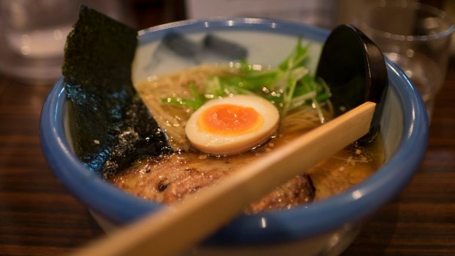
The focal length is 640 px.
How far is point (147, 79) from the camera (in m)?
0.46
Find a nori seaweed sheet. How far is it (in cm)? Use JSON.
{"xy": [106, 96], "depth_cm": 39.9}
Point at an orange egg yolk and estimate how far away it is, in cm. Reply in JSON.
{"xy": [230, 119], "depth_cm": 39.2}
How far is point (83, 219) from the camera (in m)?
0.38
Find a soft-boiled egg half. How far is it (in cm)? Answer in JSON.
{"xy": [232, 125], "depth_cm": 38.8}
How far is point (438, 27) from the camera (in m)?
0.52
